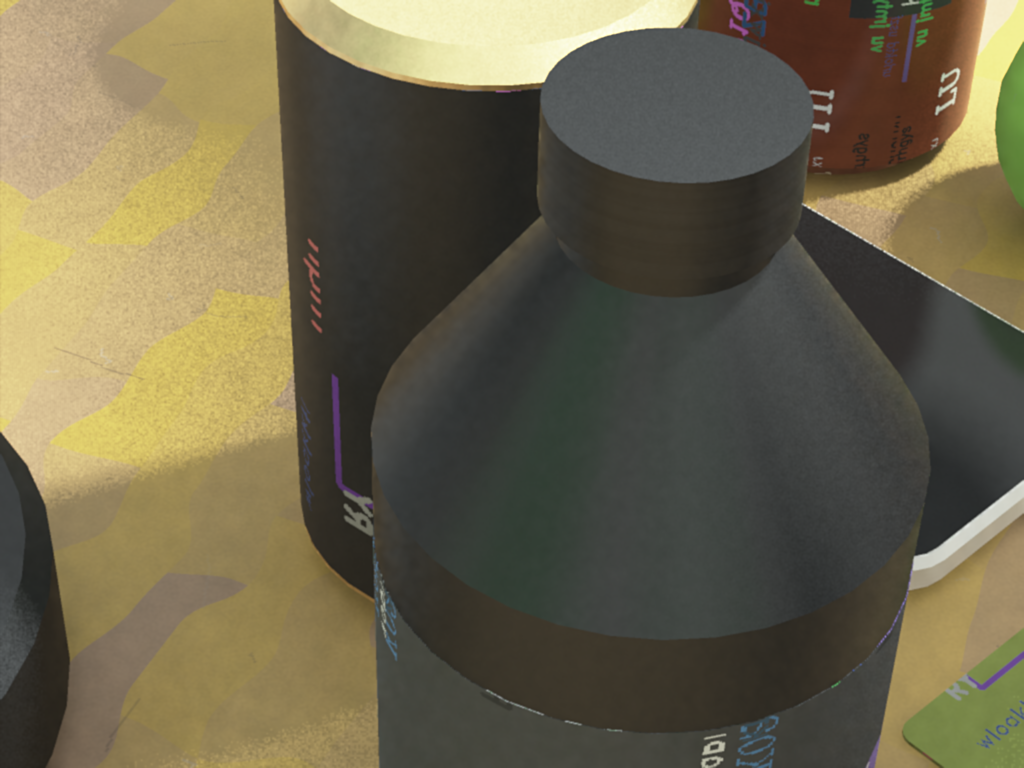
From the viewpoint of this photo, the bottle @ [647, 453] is 260 mm away.
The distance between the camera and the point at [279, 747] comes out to 394 mm.
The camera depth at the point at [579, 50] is 263 mm.
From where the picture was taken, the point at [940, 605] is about 422 mm away.
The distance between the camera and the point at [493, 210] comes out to 350 mm.
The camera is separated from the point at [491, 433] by 267 mm.
